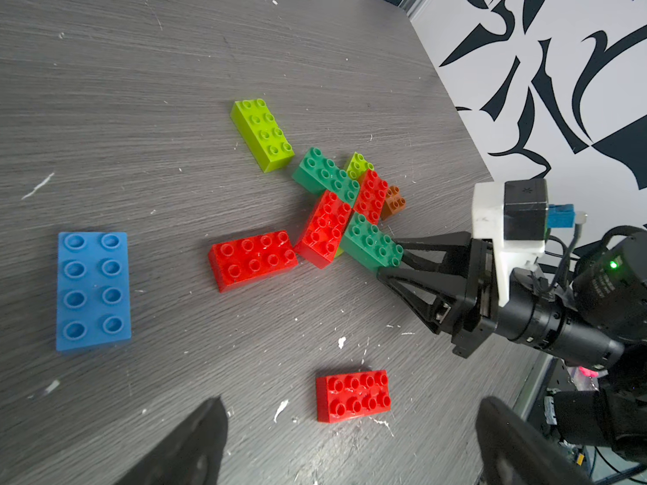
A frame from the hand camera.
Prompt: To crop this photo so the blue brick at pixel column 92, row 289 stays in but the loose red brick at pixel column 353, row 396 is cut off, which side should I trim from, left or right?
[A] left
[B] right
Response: B

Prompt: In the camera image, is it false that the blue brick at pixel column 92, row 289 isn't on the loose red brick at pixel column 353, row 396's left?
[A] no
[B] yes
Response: B

